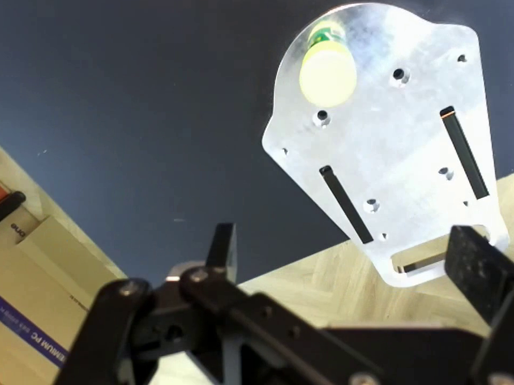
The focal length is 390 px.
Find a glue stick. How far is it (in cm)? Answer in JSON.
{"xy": [329, 77], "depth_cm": 20.8}
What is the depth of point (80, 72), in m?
0.37
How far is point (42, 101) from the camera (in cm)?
38.5
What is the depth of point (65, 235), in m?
1.53
